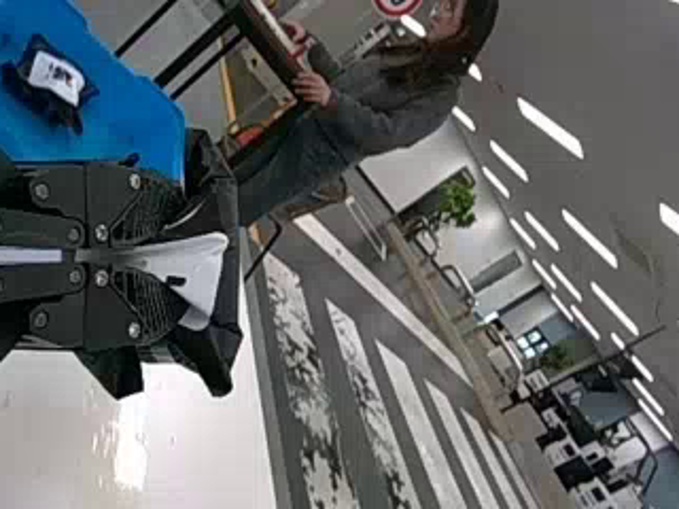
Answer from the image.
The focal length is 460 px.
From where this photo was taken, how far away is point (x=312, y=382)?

About 2.5 meters.

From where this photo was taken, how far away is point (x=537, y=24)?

About 3.9 meters.

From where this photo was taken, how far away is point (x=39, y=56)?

About 0.5 meters.

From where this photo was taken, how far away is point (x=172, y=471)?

About 0.4 meters.

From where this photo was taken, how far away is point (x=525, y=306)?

About 7.2 meters.

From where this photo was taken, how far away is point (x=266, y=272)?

About 2.8 meters.

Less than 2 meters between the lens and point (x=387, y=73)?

Yes.

